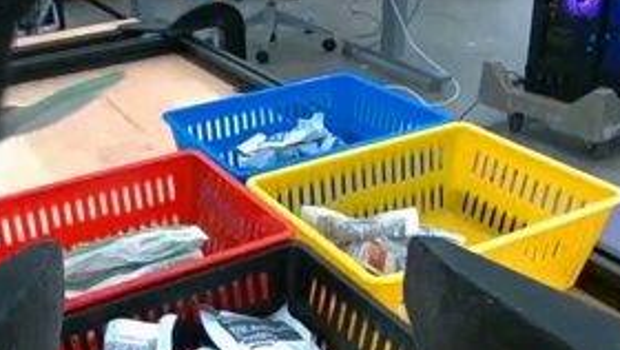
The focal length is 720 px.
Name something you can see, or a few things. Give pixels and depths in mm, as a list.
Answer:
- strip (60, 94): 614 mm

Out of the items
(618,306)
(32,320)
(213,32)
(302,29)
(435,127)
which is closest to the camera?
(32,320)

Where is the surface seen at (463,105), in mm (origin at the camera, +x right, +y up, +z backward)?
(542, 258, -2792)

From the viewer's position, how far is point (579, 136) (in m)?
2.442

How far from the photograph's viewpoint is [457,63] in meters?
3.136

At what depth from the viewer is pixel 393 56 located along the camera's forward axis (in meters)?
3.238

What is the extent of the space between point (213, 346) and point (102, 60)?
519 mm

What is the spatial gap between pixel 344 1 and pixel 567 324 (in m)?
4.158

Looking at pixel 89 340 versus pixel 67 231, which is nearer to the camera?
pixel 89 340

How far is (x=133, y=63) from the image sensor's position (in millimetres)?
765

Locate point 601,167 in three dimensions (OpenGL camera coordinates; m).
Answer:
(0.845, 0.027, -2.362)

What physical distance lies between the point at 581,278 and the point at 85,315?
0.825 ft

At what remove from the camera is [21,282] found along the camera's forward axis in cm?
8.2

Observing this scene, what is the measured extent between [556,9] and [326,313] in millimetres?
2343

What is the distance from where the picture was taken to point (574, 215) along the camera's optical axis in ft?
1.173

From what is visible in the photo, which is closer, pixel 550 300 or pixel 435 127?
pixel 550 300

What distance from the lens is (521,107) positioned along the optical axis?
2.562m

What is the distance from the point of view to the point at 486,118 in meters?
2.688
